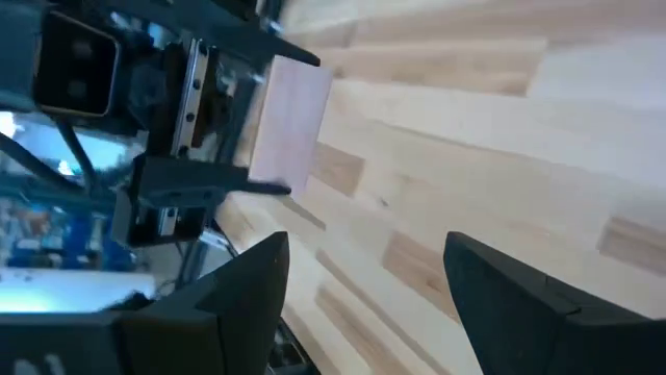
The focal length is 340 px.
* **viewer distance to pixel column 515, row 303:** 0.071m.
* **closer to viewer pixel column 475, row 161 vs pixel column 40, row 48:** Pixel column 40, row 48.
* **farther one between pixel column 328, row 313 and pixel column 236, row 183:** Pixel column 328, row 313.
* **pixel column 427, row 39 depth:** 0.345m.
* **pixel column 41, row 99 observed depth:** 0.153m.
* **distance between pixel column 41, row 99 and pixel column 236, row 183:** 0.094m.
